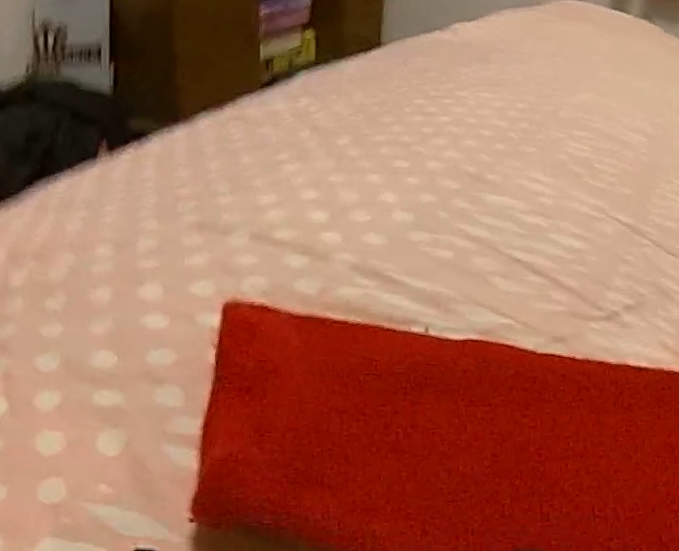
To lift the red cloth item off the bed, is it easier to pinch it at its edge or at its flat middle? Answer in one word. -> Edge
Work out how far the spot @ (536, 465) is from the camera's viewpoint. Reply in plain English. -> The camera depth at the spot @ (536, 465) is 15.7 cm.
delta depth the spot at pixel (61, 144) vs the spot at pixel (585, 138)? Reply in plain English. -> The distance from the camera to the spot at pixel (61, 144) exceeds that to the spot at pixel (585, 138) by 100.0 cm.
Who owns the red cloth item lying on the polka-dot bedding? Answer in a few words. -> Can't tell from the photo
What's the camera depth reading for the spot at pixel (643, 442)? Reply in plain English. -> In this image, the depth of the spot at pixel (643, 442) is roughly 16.9 cm.
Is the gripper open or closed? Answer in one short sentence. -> I can't tell, because the gripper's jaws aren't clearly in view.
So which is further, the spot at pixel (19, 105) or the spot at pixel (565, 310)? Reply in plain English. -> Looking at the spot at pixel (19, 105) and the spot at pixel (565, 310), the one further back is the spot at pixel (19, 105).
